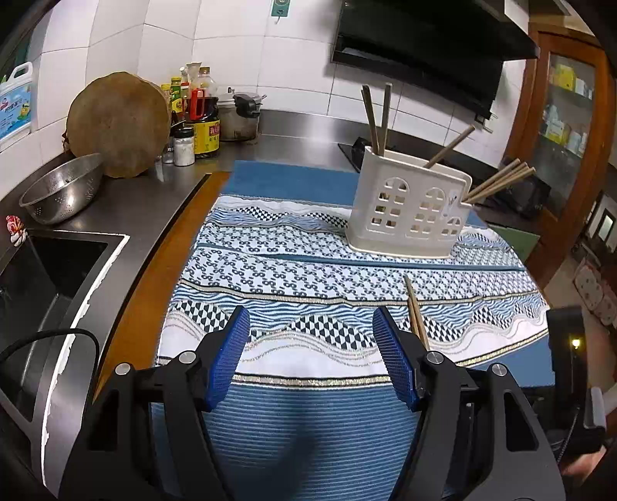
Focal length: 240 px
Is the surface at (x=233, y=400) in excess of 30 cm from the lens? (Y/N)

N

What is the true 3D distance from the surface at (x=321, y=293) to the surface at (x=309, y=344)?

6.9 cm

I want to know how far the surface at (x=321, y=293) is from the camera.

27.7 cm

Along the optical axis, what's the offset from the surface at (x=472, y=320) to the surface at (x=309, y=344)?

-4.7 cm

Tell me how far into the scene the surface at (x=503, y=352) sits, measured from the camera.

22.5 cm

